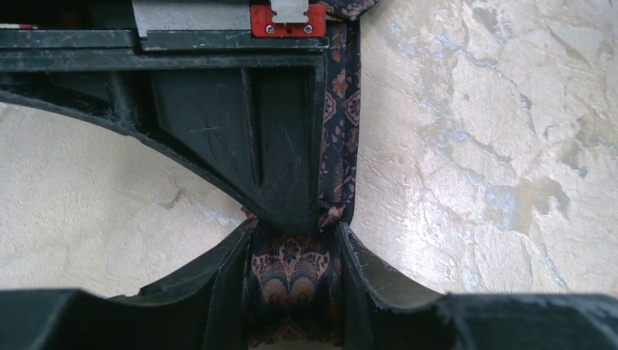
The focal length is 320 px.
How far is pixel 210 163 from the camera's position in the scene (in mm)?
113

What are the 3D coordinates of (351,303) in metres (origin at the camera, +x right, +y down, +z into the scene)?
(0.011, 0.035, 0.087)

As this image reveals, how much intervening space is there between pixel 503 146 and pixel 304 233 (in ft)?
0.416

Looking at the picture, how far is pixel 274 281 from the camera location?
0.371ft

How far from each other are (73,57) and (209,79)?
0.114ft

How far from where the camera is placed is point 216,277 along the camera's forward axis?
0.270 feet

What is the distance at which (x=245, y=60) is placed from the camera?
3.34 inches

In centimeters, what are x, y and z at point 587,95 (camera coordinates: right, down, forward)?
(16.8, -4.9, 19.0)

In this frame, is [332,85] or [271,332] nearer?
[271,332]

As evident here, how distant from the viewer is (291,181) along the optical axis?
0.116m

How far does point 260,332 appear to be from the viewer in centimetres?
11.2

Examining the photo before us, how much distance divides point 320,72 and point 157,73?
0.170ft

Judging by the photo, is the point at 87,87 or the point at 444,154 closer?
the point at 87,87

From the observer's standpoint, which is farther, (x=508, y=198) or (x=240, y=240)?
(x=508, y=198)

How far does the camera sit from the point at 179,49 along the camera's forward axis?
0.080 m

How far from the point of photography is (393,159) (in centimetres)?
17.0

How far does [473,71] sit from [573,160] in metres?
0.076

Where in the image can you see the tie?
(339,131)
